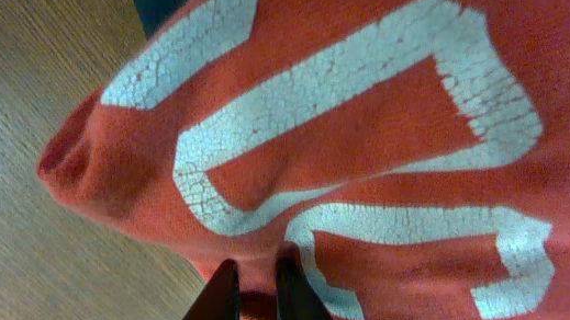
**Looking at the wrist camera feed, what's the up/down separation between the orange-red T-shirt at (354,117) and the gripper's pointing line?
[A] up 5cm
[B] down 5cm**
[A] up 5cm

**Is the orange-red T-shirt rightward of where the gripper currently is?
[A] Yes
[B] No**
[A] Yes

